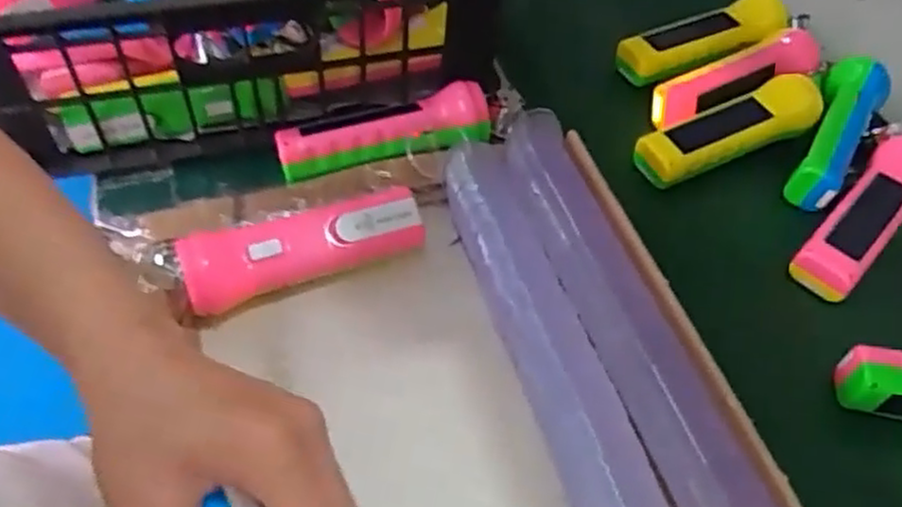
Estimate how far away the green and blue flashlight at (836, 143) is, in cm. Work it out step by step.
Edges: (871, 57), (796, 206)
Actual size ≈ 13.5 cm
Size in the image = √((871 − 796)² + (206 − 57)²) = 167 px
Focal length ≈ 740 px
Distance from the camera = focal length × actual size ÷ size in the image = 740 × 13.5 ÷ 167 = 59.8 cm
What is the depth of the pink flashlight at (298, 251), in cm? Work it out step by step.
Edges: (181, 281), (421, 219)
Actual size ≈ 16.1 cm
Size in the image = √((421 − 181)² + (281 − 219)²) = 248 px
Distance from the camera = focal length × actual size ÷ size in the image = 740 × 16.1 ÷ 248 = 48.0 cm
